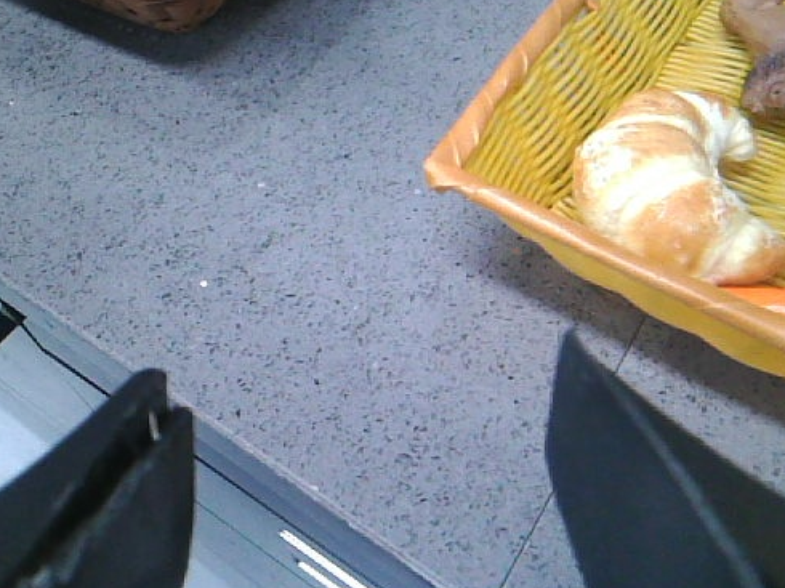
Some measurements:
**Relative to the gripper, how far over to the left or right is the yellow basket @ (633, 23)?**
14.0 cm to the right

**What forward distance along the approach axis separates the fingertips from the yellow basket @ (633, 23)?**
31.4 cm

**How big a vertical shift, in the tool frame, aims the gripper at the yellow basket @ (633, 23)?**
1.5 cm up

